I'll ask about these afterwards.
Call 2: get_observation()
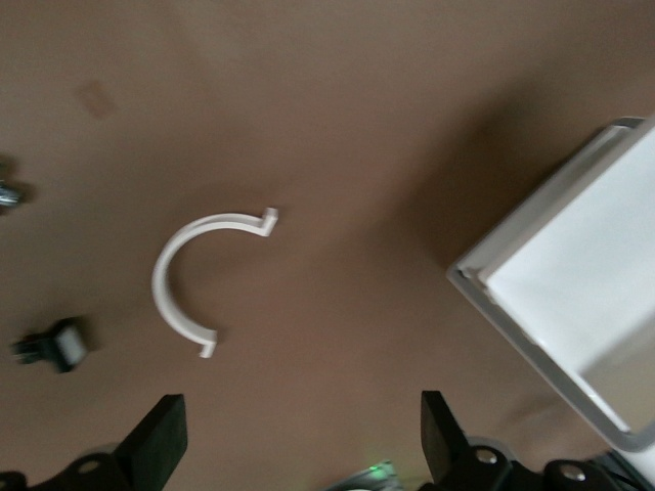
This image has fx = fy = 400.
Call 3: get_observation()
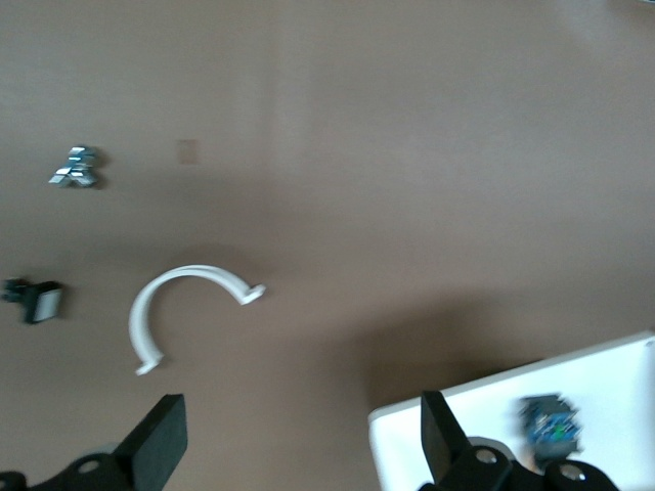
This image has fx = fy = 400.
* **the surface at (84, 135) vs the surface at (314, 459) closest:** The surface at (84, 135).
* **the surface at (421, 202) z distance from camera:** 50.8 cm.
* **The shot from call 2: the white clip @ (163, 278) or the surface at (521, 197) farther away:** The surface at (521, 197).
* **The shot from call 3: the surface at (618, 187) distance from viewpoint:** 51.5 cm.
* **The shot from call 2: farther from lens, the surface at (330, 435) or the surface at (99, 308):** The surface at (330, 435).
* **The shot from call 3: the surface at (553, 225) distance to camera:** 52.3 cm.
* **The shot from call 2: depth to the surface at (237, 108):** 39.1 cm.
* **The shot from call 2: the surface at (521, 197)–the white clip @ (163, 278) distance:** 44.2 cm.
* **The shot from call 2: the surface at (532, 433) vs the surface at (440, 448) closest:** The surface at (440, 448).
